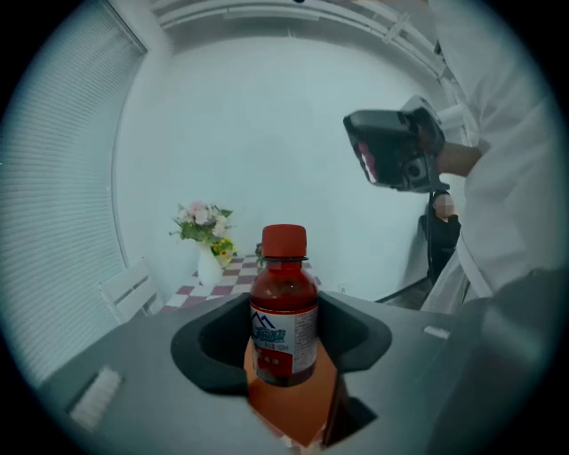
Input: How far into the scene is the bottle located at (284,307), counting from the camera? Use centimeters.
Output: roughly 9.0 cm
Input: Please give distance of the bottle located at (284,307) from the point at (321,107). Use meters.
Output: roughly 1.106 m
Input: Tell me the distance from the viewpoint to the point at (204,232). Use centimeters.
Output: roughly 41.6 cm
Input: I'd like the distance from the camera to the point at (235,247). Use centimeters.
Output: roughly 79.7 cm
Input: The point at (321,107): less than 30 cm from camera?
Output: no
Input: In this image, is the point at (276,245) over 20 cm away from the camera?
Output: no
